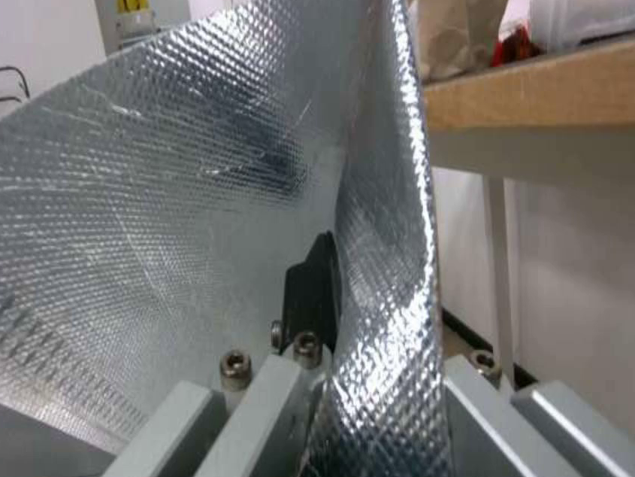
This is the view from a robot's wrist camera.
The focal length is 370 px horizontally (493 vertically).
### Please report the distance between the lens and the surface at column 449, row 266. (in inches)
approx. 56.7 inches

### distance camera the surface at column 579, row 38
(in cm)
approx. 23.1 centimetres

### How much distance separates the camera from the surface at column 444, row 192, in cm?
approx. 139.4 centimetres

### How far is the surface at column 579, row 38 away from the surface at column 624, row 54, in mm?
approx. 136 millimetres

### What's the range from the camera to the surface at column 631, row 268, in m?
approx. 0.786 metres

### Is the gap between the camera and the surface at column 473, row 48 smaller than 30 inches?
yes

